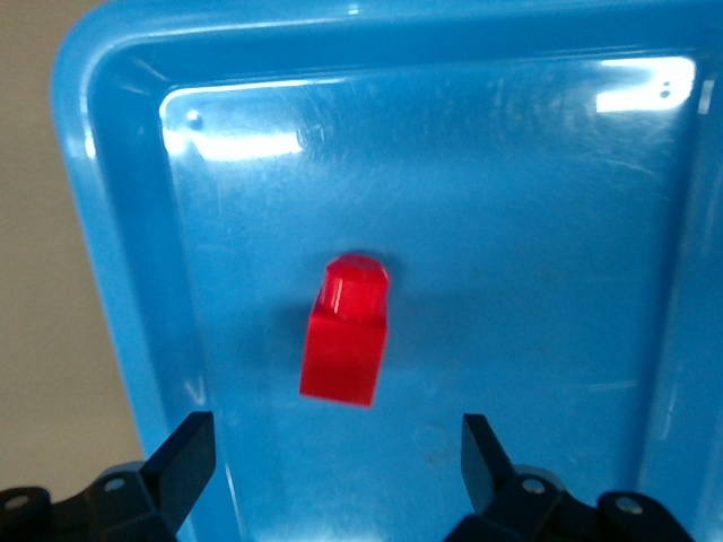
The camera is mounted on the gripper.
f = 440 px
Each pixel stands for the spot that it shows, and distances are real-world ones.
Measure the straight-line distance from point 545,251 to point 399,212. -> Roughly 0.065 metres.
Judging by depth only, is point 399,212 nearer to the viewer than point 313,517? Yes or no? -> Yes.
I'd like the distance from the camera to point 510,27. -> Roughly 0.146 metres.
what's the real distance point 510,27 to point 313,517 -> Roughly 0.252 metres.
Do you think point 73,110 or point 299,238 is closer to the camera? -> Point 73,110.
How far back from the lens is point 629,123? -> Roughly 0.170 metres.
